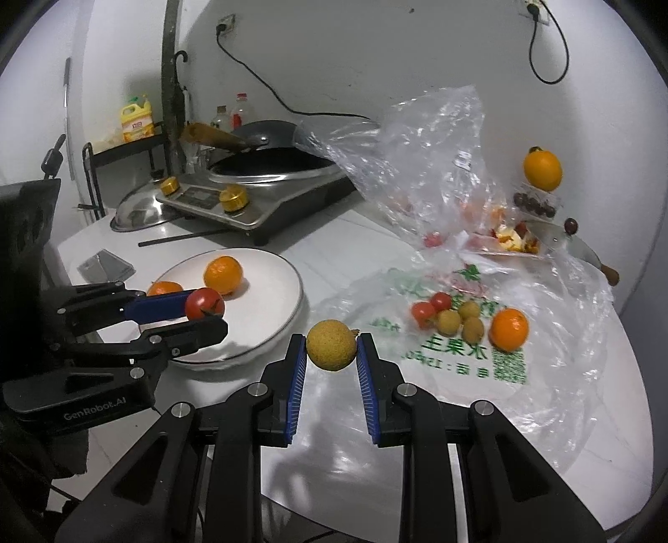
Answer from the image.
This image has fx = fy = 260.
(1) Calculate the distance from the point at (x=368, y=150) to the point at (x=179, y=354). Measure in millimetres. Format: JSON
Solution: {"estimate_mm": 472}
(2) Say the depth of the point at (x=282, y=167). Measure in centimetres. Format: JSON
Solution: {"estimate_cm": 41}
